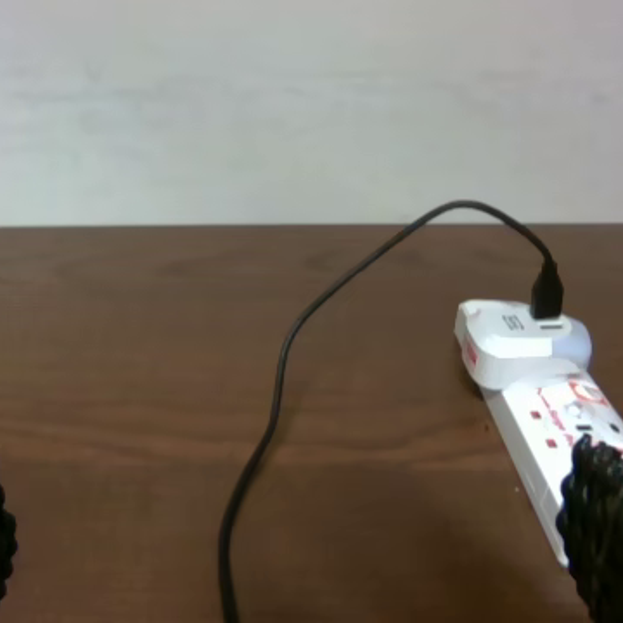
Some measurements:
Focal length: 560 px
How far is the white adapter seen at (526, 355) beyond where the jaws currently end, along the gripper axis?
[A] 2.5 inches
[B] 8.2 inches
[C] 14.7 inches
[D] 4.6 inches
B
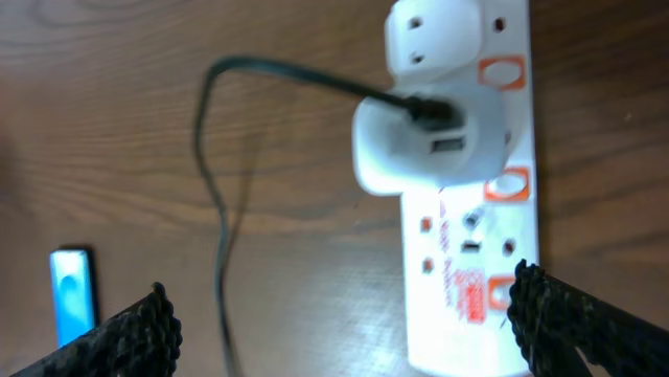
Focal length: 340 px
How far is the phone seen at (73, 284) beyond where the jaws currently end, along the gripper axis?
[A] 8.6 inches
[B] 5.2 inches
A
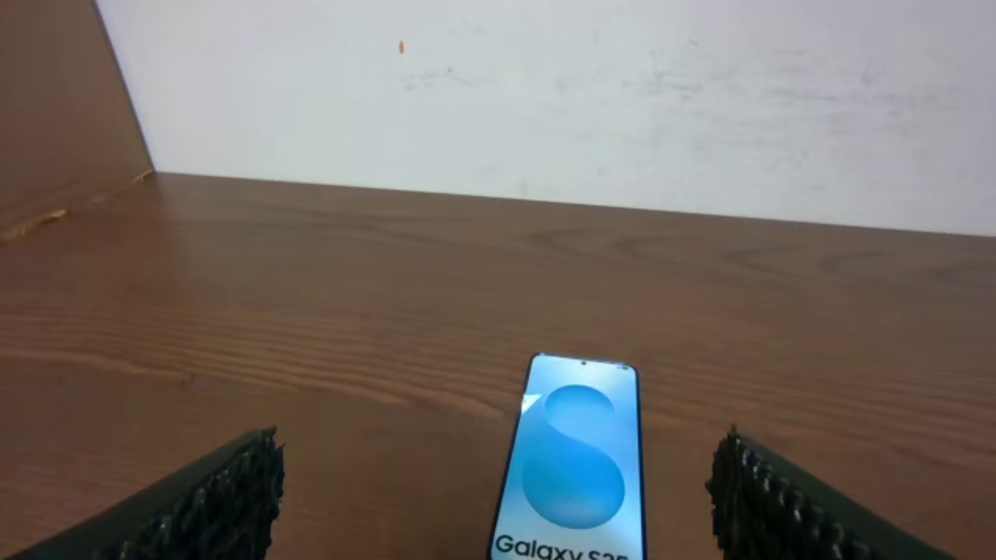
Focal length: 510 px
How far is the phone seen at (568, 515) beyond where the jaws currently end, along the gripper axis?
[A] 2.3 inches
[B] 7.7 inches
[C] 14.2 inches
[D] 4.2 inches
D
